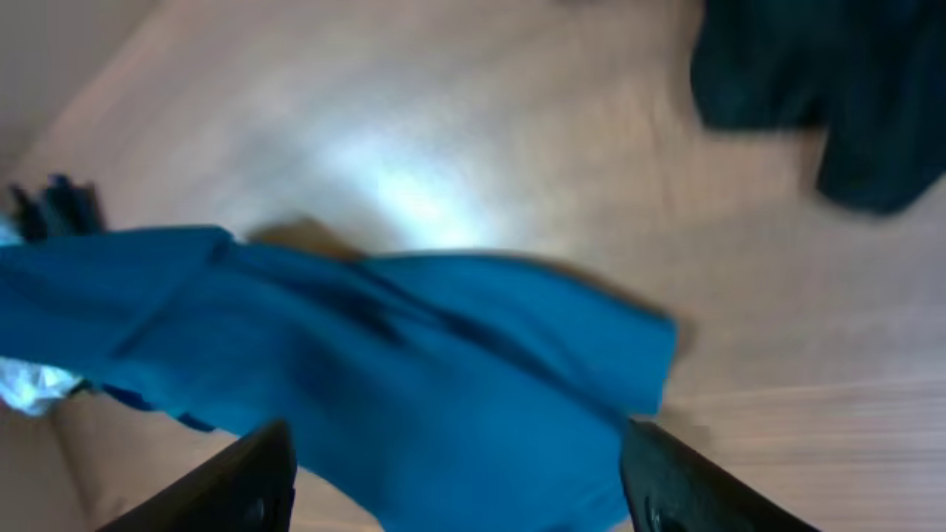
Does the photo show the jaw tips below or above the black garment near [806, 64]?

below

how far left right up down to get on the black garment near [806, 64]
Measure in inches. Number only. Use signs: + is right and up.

(6.7, 2.5)

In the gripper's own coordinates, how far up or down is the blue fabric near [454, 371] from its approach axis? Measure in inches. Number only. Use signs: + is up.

-6.4

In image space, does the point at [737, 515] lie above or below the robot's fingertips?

below

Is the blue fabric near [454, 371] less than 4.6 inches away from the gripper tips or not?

no

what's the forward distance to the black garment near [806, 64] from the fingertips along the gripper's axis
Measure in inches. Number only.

7.6

